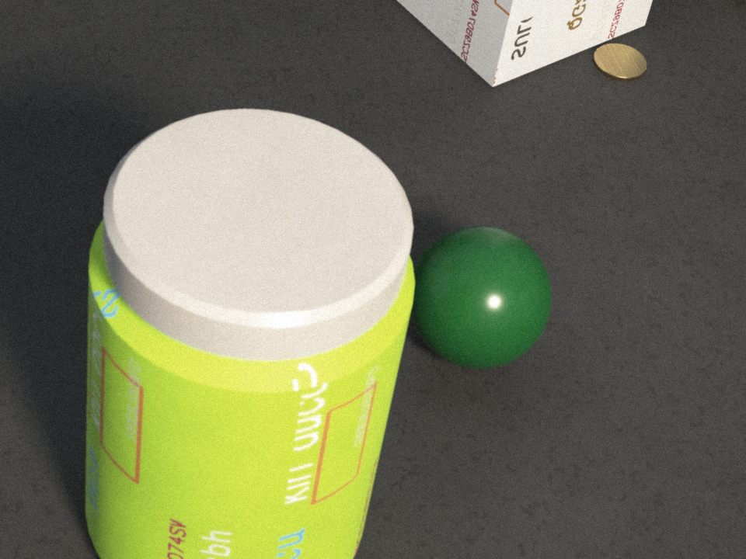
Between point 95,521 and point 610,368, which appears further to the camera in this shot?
point 610,368

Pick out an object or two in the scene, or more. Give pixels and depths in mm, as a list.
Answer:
- jar [242, 340]: 358 mm
- ball [480, 296]: 482 mm

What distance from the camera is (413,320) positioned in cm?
50.2

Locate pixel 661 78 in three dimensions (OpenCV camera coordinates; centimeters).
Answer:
(10.7, -7.5, 62.4)

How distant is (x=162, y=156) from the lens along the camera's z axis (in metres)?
0.384

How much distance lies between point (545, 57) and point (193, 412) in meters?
0.285

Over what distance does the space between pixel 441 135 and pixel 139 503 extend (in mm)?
222

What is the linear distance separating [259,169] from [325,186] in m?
0.016

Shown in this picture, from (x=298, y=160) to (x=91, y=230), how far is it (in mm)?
160

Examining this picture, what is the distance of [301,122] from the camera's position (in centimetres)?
39.9

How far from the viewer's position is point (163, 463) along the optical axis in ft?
1.281

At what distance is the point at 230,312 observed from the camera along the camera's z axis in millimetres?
355

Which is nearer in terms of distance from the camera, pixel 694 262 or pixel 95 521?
pixel 95 521

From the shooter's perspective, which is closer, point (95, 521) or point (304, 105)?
point (95, 521)

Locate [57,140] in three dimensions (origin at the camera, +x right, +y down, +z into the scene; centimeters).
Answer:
(-10.4, -4.6, 55.8)

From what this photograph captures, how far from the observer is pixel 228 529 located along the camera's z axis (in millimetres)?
403

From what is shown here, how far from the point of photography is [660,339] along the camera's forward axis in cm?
53.1

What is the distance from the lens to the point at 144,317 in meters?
0.366
